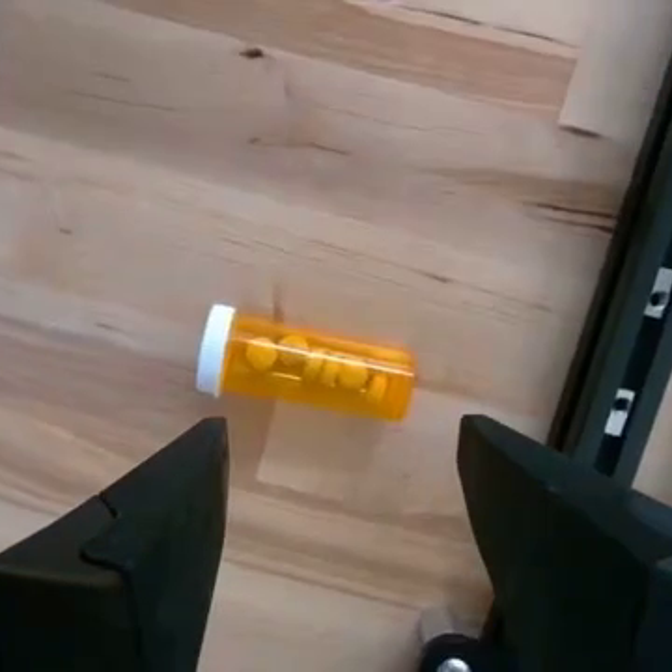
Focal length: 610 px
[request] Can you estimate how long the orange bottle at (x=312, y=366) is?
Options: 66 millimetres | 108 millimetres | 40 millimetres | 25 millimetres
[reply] 66 millimetres
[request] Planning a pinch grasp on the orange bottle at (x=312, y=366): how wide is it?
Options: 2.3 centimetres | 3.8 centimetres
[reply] 2.3 centimetres
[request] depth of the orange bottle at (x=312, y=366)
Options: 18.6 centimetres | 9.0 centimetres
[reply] 18.6 centimetres
